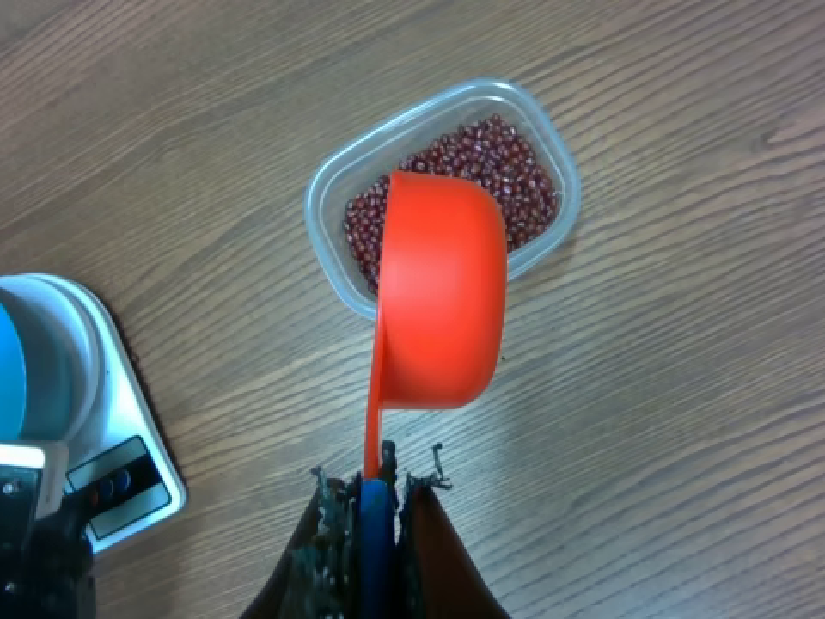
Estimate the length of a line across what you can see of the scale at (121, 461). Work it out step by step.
Physical size ≈ 20.6 cm
Edge pixels: (35, 274), (143, 529)
Apparent size = √((143 - 35)² + (529 - 274)²) = 277 px
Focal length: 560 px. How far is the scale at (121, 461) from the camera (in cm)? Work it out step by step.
Depth = focal length · physical size / apparent size = 560 · 20.6 / 277 = 41.6 cm
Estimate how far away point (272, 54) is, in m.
0.45
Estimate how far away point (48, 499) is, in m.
0.31
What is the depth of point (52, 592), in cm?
30.3
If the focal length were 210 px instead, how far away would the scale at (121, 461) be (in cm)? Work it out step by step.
Depth = focal length · physical size / apparent size = 210 · 20.6 / 277 = 15.6 cm
